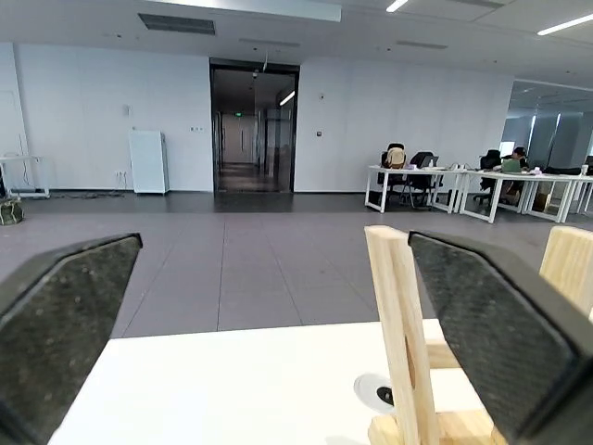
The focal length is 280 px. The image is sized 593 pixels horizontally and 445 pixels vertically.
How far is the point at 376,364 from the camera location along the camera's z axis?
0.408 meters

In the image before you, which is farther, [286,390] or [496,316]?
[286,390]

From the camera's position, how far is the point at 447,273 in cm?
7.5

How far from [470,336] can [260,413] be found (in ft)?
1.082

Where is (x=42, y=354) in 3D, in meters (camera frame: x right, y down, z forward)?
(-0.049, 0.023, 0.054)

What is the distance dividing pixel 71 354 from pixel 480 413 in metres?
0.406

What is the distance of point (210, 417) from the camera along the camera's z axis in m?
0.318

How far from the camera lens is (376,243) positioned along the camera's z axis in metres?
0.229

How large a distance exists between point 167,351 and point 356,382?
0.274m

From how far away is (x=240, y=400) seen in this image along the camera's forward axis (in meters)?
0.342

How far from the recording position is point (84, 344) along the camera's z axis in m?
0.066

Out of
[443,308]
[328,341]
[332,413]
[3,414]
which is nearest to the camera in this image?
[3,414]

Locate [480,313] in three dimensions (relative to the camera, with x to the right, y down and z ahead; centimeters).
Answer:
(4.2, 1.8, 6.3)

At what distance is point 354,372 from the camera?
0.394m

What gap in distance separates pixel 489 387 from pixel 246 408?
33.7 cm

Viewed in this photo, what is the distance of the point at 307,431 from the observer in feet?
1.013

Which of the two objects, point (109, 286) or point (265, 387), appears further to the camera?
point (265, 387)

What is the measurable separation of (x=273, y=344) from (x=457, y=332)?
0.404 metres

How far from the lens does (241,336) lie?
455 millimetres

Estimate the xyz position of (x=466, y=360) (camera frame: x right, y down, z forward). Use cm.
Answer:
(4.2, 3.0, 6.8)

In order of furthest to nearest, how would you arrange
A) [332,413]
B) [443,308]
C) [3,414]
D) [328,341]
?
[328,341]
[332,413]
[443,308]
[3,414]

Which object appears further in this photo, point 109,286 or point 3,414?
point 109,286
